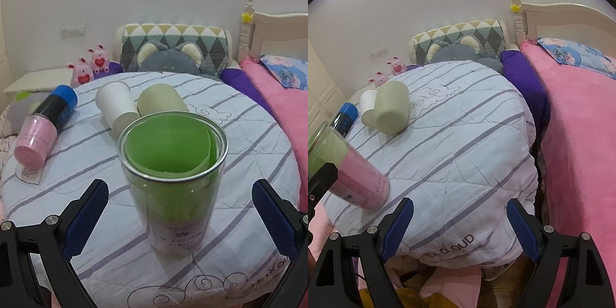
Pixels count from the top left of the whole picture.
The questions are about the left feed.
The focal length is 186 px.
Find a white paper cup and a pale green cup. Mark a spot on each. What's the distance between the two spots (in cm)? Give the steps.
White paper cup: at (117, 108), depth ≈ 28.8 cm
Pale green cup: at (162, 102), depth ≈ 27.5 cm
Gap in the image plane ≈ 7.5 cm
Depth gap = 28.8 - 27.5 = 1.3 cm
Distance = sqrt(gap in the image plane^2 + depth gap^2) = sqrt(7.5^2 + 1.3^2) = 7.6 cm
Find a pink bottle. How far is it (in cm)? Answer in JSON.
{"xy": [35, 139], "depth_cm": 21.7}
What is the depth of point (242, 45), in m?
1.168
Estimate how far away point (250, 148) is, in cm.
29.6
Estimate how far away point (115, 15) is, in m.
1.089
